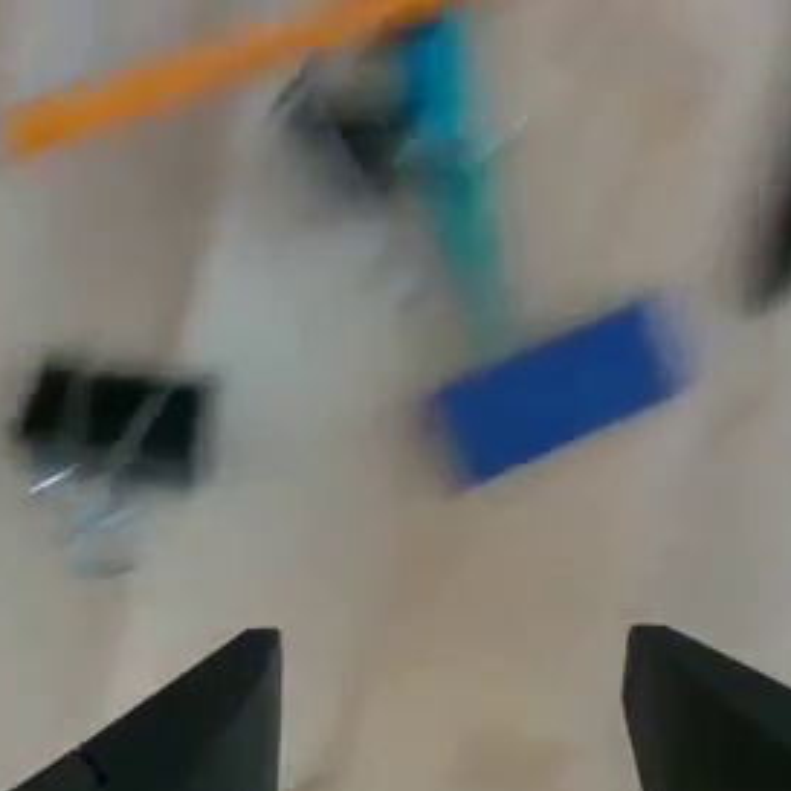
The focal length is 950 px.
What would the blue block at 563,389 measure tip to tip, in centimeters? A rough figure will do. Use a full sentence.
The estimate for the length of the blue block at 563,389 is 5 cm.
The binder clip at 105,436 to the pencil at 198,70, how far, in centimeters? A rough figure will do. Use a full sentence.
The pencil at 198,70 lies at a distance from the binder clip at 105,436 of about 6 cm.
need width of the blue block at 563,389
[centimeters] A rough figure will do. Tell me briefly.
The width of the blue block at 563,389 is 2 cm.
